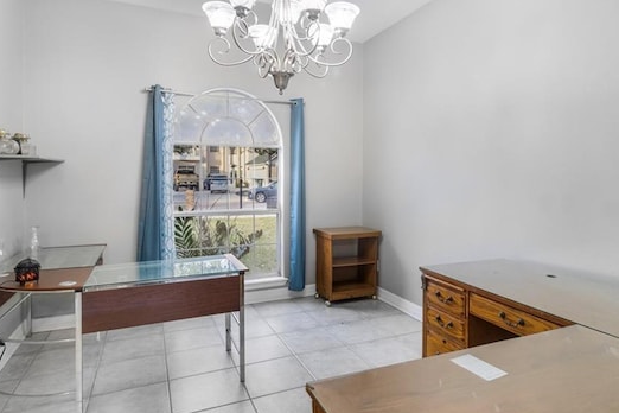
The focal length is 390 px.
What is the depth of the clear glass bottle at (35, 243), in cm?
297.9
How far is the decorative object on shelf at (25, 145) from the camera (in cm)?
283.4
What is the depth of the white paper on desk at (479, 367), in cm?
123.7
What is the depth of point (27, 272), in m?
2.39
